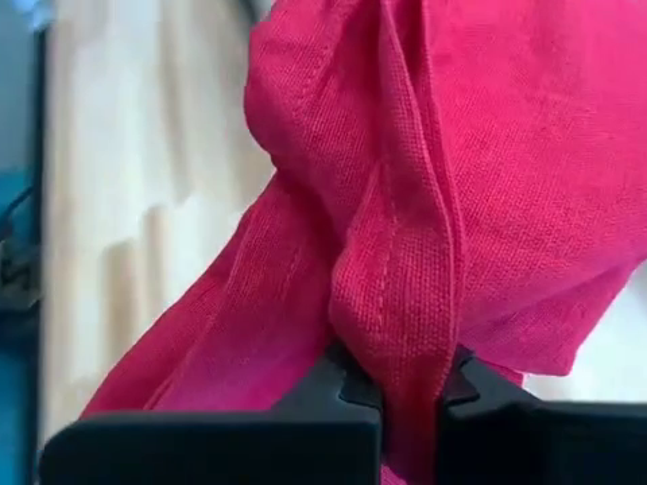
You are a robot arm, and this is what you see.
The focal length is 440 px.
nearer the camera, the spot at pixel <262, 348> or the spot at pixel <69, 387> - the spot at pixel <262, 348>
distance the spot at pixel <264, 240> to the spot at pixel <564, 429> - 8.3 cm
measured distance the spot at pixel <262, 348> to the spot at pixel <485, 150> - 7.2 cm
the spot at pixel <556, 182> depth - 10.1 cm
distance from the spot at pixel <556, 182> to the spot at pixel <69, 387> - 38.9 cm
